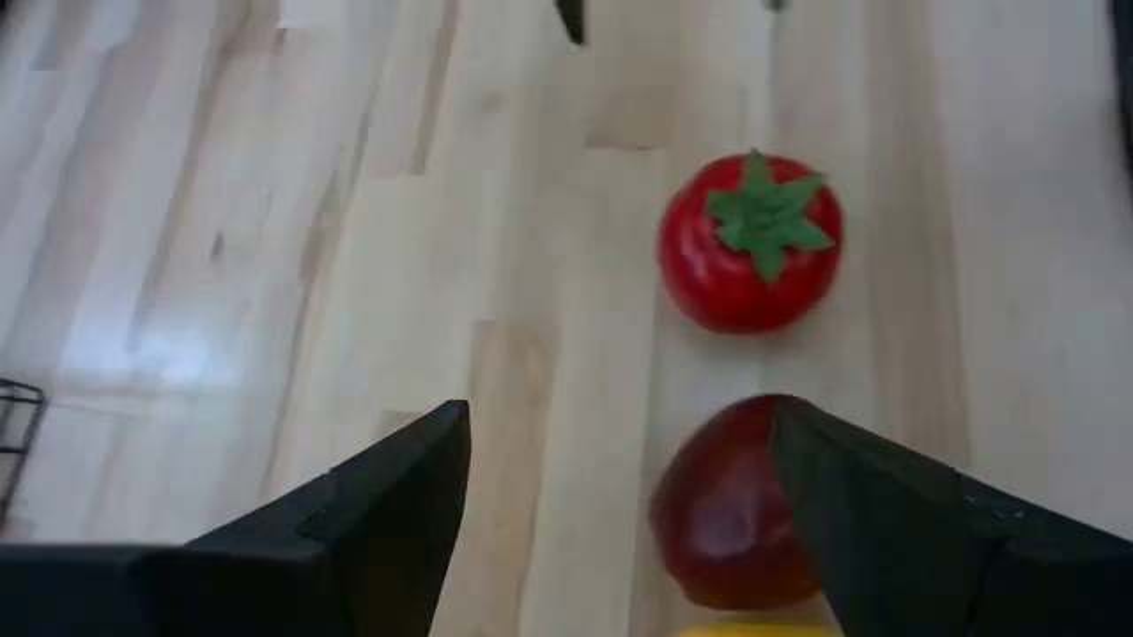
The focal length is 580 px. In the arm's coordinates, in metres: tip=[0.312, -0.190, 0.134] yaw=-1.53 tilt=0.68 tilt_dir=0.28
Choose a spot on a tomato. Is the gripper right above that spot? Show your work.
Tomato: at (749, 245)
Going straight down, the gripper lands at: (662, 470)
Error right in the image ≈ 0.036 m
Error up in the image ≈ 0.070 m
Image right, in the arm's axes = (cos(yaw), sin(yaw)) = (cos(-1.53), sin(-1.53)) = (0.041, -0.999)
Image up, in the arm's axes = (-sin(yaw), cos(yaw)) = (0.999, 0.041)
Move = error right * image right + error up * image up = 0.036 * (0.041, -0.999) + 0.070 * (0.999, 0.041) = (0.071, -0.033) m
Target = tip + move = (0.312, -0.190) + (0.071, -0.033) = (0.383, -0.223) m
Length of the move = sqrt(0.071^2 + (-0.033)^2) = 0.078 m
Lined up (within 0.02 m)? 0.078 >= 0.02, so no
